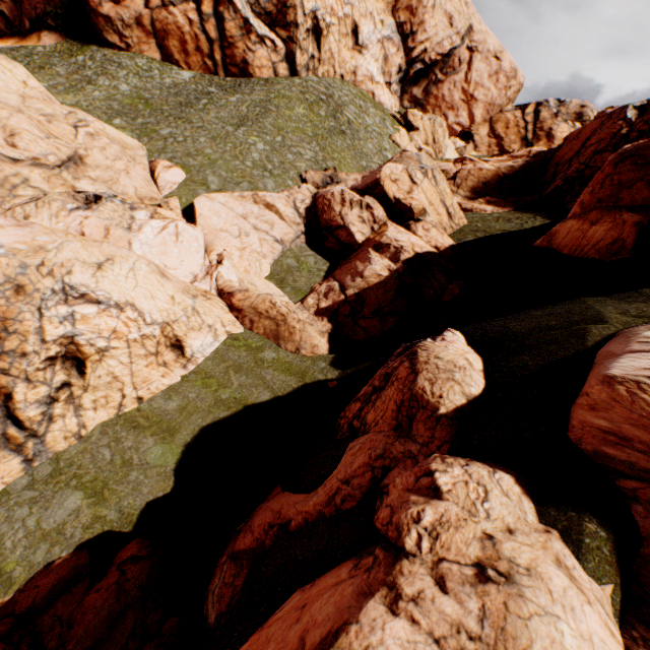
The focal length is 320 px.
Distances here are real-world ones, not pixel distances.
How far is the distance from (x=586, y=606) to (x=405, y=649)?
2363 millimetres

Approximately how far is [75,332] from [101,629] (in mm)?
9597

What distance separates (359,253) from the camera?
24.1m

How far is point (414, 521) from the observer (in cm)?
509

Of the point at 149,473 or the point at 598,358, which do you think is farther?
the point at 149,473

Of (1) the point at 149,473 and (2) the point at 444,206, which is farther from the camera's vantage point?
(2) the point at 444,206

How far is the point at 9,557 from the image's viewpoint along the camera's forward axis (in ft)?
35.4

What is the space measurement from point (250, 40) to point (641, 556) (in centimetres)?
5143

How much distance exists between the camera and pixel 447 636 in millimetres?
3795

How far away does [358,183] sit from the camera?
28922 mm

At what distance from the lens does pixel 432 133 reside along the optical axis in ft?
167

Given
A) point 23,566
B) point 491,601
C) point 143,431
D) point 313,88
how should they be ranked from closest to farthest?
point 491,601, point 23,566, point 143,431, point 313,88

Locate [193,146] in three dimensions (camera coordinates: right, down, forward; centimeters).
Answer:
(-1194, -1619, 2952)

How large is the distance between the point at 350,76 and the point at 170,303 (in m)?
49.9

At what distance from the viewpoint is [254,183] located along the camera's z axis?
28.2 metres

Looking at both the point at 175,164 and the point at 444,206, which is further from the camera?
the point at 444,206

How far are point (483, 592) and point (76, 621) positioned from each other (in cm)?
1192

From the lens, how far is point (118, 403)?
1460cm

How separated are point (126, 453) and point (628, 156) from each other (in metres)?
28.2

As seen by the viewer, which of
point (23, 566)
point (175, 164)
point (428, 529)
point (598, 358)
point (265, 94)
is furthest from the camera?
point (265, 94)

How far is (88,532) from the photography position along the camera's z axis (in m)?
11.5

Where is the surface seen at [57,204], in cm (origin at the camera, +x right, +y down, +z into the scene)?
(-1332, -599, 1617)

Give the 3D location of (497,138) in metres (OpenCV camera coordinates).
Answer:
(31.10, -33.67, 58.72)
